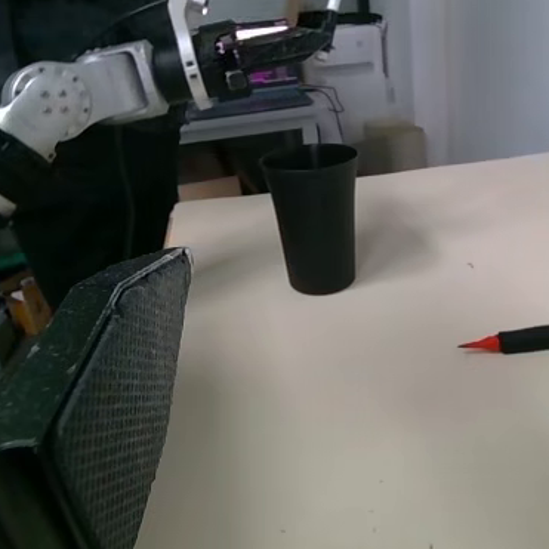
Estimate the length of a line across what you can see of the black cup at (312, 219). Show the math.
Actual span: about 6.6 cm
Endpoints: (277, 219), (354, 219)
Span in the image = 354 - 277 = 77 px
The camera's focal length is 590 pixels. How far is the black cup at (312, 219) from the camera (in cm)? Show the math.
Distance from the camera = focal length * actual span / span in the image = 590 * 6.6 / 77 = 50.6 cm
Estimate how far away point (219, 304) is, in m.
0.507
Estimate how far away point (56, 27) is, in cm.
78.6
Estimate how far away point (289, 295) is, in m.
0.510
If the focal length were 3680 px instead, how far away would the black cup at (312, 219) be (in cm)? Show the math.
Distance from the camera = focal length * actual span / span in the image = 3680 * 6.6 / 77 = 315.4 cm
